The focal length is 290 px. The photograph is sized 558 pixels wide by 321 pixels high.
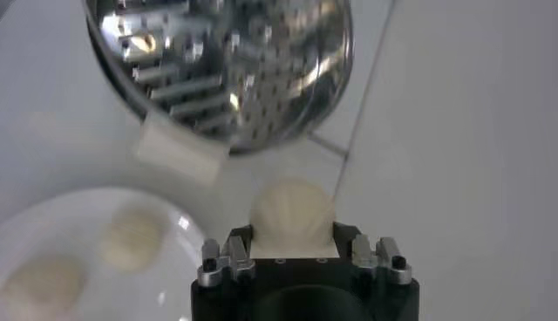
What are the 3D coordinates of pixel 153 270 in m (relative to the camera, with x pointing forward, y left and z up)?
(0.440, 0.198, -0.162)

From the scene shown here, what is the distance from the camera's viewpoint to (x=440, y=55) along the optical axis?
1.836 feet

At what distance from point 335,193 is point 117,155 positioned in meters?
0.409

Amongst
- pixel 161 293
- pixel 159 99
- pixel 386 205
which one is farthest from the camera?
pixel 386 205

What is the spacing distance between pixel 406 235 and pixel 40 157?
22.84 inches

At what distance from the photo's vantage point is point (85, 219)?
40.3cm

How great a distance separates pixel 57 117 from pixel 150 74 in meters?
0.191

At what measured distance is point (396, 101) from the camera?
604 millimetres

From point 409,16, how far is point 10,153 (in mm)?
807

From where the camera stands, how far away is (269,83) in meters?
0.375

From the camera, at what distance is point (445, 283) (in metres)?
0.483

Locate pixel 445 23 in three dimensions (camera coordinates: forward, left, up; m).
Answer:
(0.582, -0.336, 0.292)

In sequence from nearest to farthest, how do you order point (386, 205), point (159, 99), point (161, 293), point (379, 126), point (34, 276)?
point (159, 99), point (34, 276), point (161, 293), point (386, 205), point (379, 126)

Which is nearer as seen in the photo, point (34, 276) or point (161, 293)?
point (34, 276)

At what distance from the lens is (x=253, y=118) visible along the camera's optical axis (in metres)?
0.363

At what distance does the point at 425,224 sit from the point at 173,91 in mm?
453

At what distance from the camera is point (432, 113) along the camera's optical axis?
21.07 inches

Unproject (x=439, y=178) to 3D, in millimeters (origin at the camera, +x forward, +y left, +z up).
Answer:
(505, -280, -22)

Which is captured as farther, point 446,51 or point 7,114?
point 446,51

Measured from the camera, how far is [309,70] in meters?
0.384

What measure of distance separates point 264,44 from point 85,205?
1.096 ft

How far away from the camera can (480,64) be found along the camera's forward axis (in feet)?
1.652

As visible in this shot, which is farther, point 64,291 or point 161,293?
point 161,293
